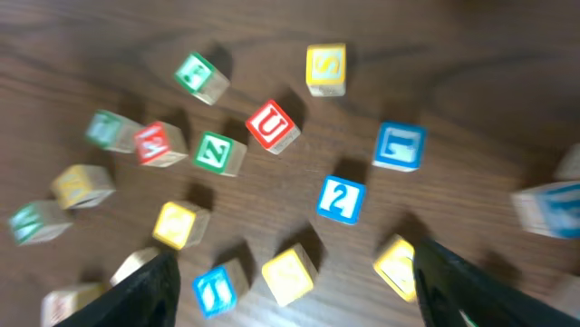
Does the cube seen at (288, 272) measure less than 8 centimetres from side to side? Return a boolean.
true
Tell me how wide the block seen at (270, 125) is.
roughly 3.7 centimetres
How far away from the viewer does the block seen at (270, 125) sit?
roughly 23.4 centimetres
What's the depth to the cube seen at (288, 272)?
roughly 21.8 centimetres
